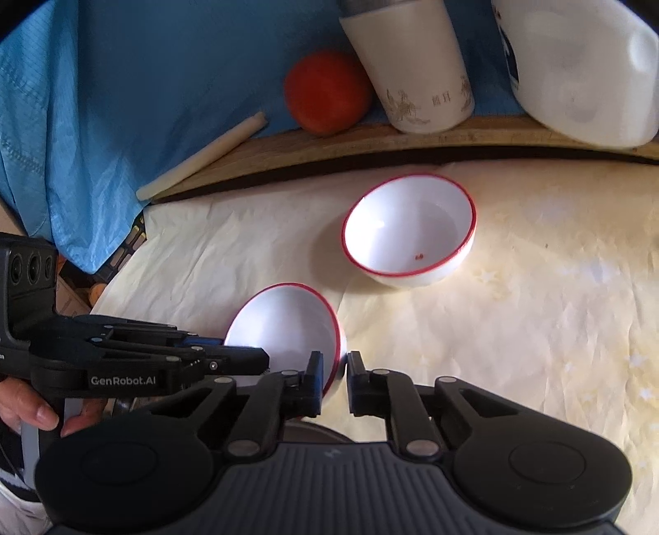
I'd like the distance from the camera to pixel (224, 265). 307mm
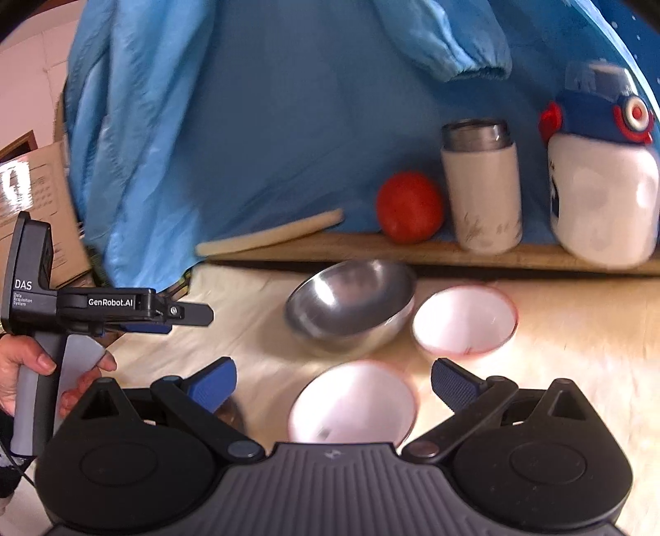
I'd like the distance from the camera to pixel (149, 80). 227mm
